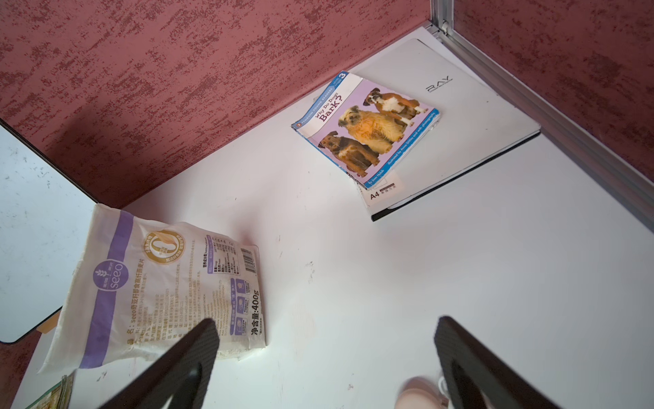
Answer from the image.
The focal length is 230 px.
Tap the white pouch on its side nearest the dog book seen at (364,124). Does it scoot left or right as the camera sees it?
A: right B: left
B
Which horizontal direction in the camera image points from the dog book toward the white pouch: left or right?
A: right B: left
B
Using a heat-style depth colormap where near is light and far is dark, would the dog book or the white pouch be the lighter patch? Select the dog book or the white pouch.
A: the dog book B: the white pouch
B
